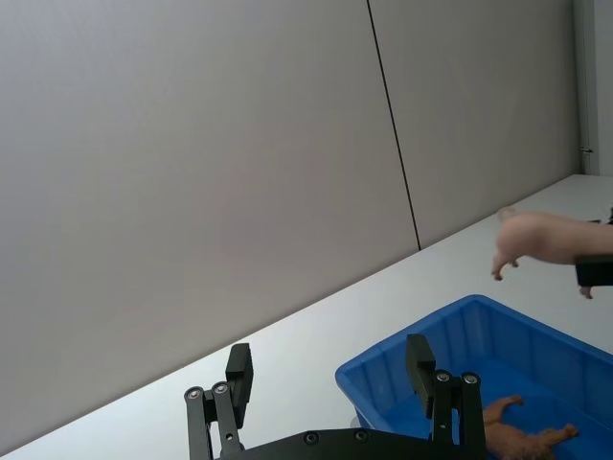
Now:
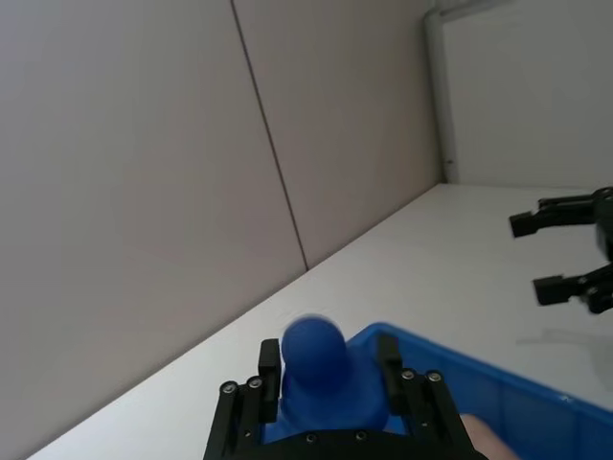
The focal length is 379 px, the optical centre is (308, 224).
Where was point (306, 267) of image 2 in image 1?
[419, 247]
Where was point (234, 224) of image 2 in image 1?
[355, 201]
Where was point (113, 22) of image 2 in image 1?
[271, 31]
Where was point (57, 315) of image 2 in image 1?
[219, 259]
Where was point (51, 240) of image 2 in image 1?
[218, 201]
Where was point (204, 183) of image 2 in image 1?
[333, 163]
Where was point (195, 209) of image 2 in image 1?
[324, 185]
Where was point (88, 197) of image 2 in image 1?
[245, 171]
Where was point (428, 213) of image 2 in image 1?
[555, 204]
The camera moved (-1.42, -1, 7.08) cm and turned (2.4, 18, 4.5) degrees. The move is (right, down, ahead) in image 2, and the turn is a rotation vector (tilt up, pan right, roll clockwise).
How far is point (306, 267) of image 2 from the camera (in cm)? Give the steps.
Match in image 1: (419, 247)
Lens distortion: small
With the camera's turn undone = (419, 247) rotated by (-2.4, -18, -4.5) degrees = (299, 258)
Shift in y = 258 - 267 = -9 px, too small to triangulate
Depth by eye ≈ 63.1 cm
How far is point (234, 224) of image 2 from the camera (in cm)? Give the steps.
Match in image 1: (355, 201)
Lens distortion: small
With the camera's turn undone = (355, 201) rotated by (-2.4, -18, -4.5) degrees = (234, 218)
Shift in y = 218 - 224 = -6 px, too small to triangulate
Depth by eye ≈ 53.1 cm
